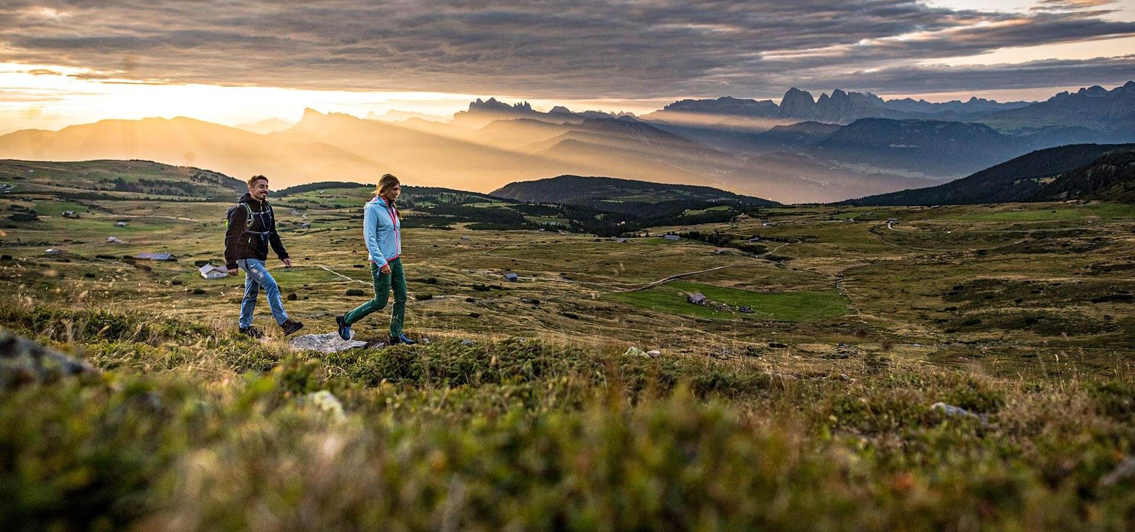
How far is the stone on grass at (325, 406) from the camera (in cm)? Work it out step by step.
Opposite edges: (305, 395), (345, 418)
Real span ≈ 41.7 cm
Span in pixels = √((345 - 305)² + (418 - 395)²) = 46 px
Focal length ≈ 630 px
Distance from the camera = focal length · real span / span in pixels = 630 · 41.7 / 46 = 571.1 cm
